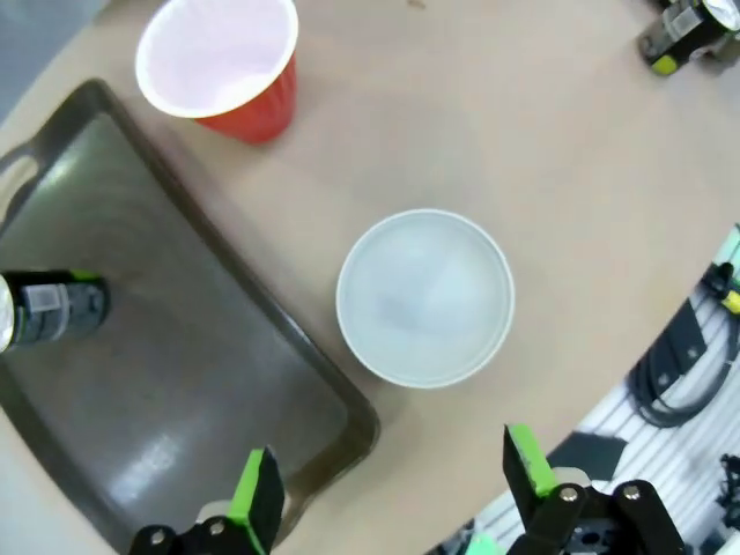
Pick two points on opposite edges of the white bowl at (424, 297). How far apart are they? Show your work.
Actual span ≈ 12.1 cm
Opposite edges: (425, 209), (425, 387)
Span in the image = 387 - 209 = 178 px
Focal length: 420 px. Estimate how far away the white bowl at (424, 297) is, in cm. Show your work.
Depth = focal length · actual span / span in the image = 420 · 12.1 / 178 = 28.6 cm
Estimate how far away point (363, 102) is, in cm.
28.4
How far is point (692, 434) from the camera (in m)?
0.474
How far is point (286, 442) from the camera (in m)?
0.305
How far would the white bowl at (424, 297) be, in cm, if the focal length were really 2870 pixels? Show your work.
Depth = focal length · actual span / span in the image = 2870 · 12.1 / 178 = 195.1 cm
